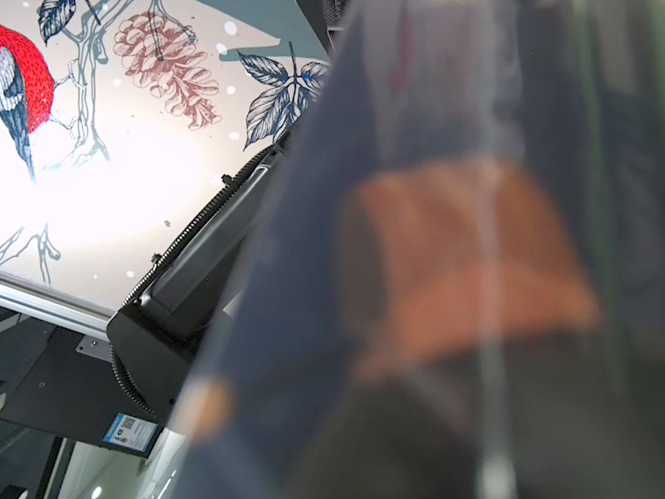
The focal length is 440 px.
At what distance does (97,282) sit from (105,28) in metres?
0.348

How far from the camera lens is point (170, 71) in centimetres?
73.3

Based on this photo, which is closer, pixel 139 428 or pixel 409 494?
pixel 409 494

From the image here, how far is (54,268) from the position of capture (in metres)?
0.798

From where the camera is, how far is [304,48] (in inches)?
27.84

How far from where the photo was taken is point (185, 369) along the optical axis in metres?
0.411

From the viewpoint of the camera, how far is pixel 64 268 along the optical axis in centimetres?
79.8

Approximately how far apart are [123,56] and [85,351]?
0.473 meters

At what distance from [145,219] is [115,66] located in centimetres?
20.9

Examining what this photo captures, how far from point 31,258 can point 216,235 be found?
0.522m

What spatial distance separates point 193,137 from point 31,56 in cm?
22.5

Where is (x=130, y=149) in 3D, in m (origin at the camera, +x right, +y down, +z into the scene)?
(-0.285, -0.141, 0.759)

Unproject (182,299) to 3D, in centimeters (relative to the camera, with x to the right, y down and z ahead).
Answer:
(-11.6, 3.8, 41.3)

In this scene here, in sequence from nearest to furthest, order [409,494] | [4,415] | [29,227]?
[409,494] < [29,227] < [4,415]

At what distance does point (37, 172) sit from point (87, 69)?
6.23 inches

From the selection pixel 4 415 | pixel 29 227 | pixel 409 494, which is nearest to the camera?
pixel 409 494

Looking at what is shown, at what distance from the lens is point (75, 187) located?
0.776m

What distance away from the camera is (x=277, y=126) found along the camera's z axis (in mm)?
733

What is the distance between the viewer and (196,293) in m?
0.411

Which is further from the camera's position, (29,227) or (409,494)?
(29,227)

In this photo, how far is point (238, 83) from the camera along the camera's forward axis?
727 mm

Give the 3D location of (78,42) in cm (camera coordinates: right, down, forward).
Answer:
(-34.2, -27.5, 73.8)
